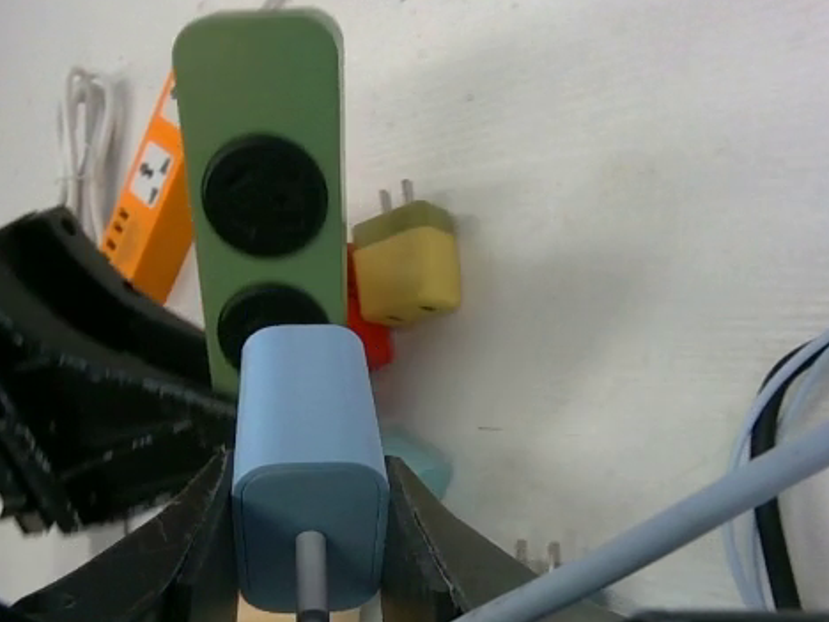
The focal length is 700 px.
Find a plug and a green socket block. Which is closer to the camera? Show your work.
Plug: at (408, 275), depth ≈ 29.2 cm
Green socket block: at (255, 71), depth ≈ 18.4 cm
Compare the depths: 18.4 < 29.2
Closer: green socket block
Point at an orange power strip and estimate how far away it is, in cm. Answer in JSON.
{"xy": [149, 234], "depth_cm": 41.9}
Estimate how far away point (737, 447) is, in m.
0.226
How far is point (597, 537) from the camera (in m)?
0.254
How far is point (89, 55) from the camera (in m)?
0.559
